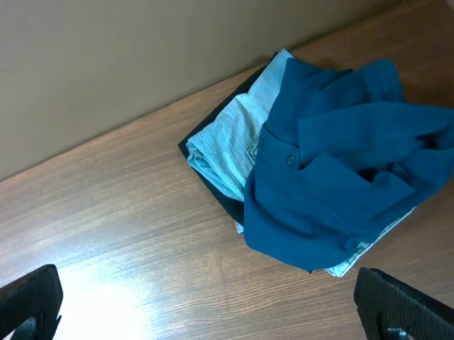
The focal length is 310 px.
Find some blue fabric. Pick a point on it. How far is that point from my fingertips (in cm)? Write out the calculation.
Where the fingertips would meet: pixel (214, 281), depth ≈ 9.5 cm
Blue fabric: pixel (359, 150), depth ≈ 32.4 cm
Forward = object depth − fingertip depth = 32.4 − 9.5 = 22.9 cm
Right of the fingertips ≈ 15.4 cm
Down from the fingertips ≈ -5.5 cm
Total distance = √(forward² + right² + down²) = √(22.9² + 15.4² + (-5.5)²) = 28.1 cm
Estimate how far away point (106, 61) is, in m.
0.444
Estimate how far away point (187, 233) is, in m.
0.498
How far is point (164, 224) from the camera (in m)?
0.515
